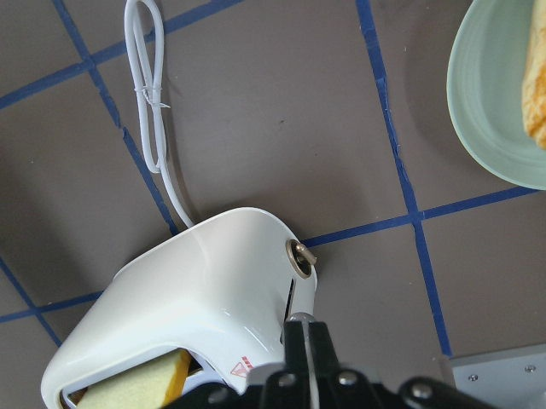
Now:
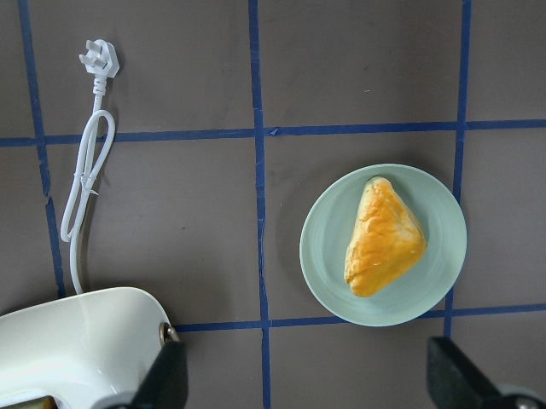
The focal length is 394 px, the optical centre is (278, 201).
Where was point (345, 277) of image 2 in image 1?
[527, 127]
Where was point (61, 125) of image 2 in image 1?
[102, 34]
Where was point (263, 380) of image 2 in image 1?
[426, 283]
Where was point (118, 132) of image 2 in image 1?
[166, 19]
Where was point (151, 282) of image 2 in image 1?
[263, 197]
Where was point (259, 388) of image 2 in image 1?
[424, 293]
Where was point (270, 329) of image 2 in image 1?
[424, 222]
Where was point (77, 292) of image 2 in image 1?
[187, 225]
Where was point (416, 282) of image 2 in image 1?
out of view
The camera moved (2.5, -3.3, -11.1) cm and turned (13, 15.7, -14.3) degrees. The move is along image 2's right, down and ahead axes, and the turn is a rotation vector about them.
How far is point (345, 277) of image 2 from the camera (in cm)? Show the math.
In image 1: (527, 127)
Lens distortion: small
Corrected for the turn = (527, 127) rotated by (-13, -15.7, 14.3) degrees = (394, 264)
Shift in x = 394 - 345 = 49 px
Pixels from centre = 394 - 278 = 116 px
Depth = (focal length * move right - pixels from centre * move ahead) / shift = (394 * 2.5 - 116 * (-11.1)) / 49 = (985 - (-1287.6)) / 49 = 2272.6 / 49 = 46.4 cm
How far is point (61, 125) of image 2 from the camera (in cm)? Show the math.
In image 1: (102, 34)
Lens distortion: small
Corrected for the turn = (102, 34) rotated by (-13, -15.7, 14.3) degrees = (18, 60)
Shift in y = 60 - 125 = -65 px
Pixels from centre = 60 - 201 = -141 px
Depth = (focal length * move down - pixels from centre * move ahead) / shift = (394 * (-3.3) - (-141) * (-11.1)) / (-65) = (-1300.2 - 1565.1) / (-65) = -2865.3 / (-65) = 44.1 cm
